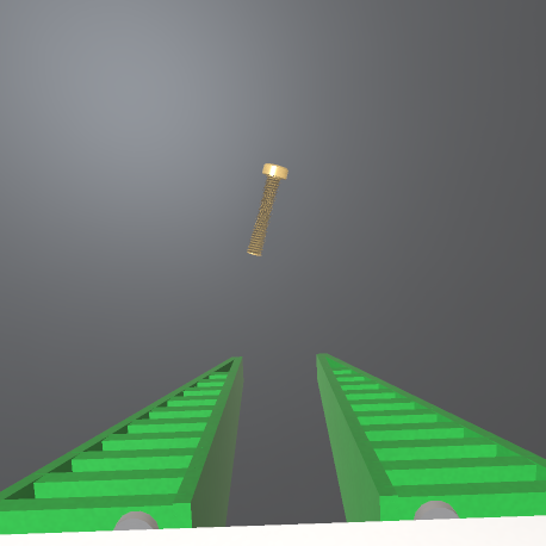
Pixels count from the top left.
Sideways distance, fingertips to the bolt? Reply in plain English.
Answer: It's 0.007 m left.
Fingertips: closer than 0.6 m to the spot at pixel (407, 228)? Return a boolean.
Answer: true
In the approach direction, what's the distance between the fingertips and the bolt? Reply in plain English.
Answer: Around 0.188 m forward.
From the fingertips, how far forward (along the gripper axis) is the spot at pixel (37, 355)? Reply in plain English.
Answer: Around 0.202 m forward.
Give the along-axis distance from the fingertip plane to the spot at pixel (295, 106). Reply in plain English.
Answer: Close to 0.202 m.
